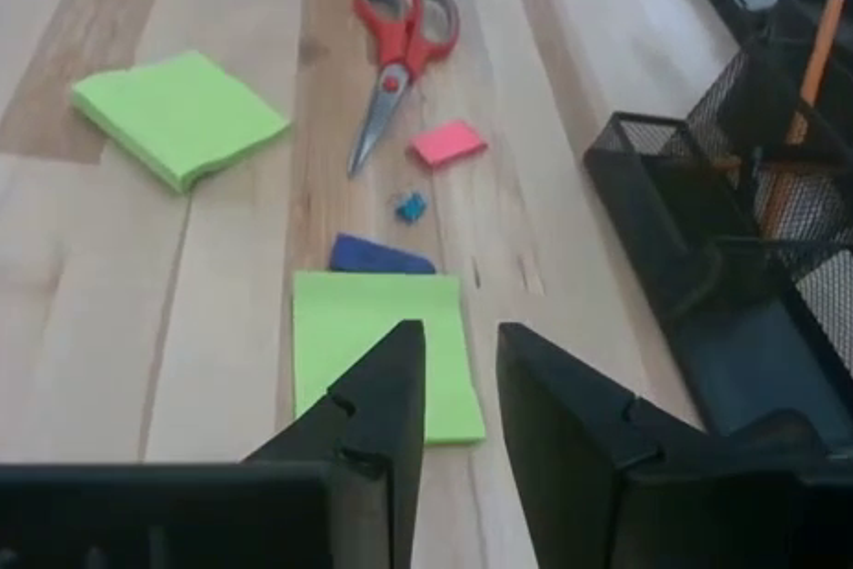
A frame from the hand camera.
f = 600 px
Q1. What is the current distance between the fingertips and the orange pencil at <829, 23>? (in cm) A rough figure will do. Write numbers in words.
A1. thirty-three centimetres

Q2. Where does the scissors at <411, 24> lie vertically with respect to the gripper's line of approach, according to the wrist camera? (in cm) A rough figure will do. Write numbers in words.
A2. up by five centimetres

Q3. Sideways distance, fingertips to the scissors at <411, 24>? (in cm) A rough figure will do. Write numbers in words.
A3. left by one centimetre

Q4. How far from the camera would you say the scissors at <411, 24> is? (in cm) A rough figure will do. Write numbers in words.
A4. forty centimetres

